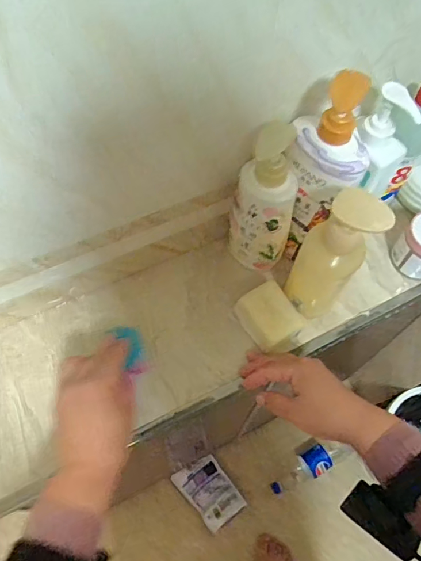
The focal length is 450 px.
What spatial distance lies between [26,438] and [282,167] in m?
0.411

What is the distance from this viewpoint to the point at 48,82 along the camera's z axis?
0.322 meters

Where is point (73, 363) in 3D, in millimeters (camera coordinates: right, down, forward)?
(-136, 83, 446)

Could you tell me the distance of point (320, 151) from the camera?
45.4 centimetres

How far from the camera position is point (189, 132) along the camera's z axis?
0.430 meters

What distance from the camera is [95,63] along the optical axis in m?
0.328

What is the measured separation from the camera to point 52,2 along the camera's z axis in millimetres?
281

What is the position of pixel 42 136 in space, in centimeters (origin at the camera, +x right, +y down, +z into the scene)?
(-13.4, -11.5, 35.5)

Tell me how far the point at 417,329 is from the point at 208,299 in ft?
1.903

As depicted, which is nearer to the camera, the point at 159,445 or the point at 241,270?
the point at 241,270

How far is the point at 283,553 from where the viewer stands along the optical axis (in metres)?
1.127

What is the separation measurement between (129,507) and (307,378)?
0.944m

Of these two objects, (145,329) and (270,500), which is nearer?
(145,329)

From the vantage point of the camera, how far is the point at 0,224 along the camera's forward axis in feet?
1.359

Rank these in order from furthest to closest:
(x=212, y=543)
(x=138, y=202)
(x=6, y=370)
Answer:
(x=212, y=543)
(x=6, y=370)
(x=138, y=202)

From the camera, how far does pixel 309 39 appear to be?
40.4cm

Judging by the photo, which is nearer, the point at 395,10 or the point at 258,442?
the point at 395,10

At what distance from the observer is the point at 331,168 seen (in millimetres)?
450

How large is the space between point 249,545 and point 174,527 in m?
0.199

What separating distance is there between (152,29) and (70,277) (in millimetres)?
307

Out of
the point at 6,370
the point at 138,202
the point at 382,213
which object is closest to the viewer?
the point at 382,213

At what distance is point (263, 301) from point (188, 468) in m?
0.817

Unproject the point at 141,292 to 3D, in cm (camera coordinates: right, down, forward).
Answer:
(-9.3, 1.5, 60.0)
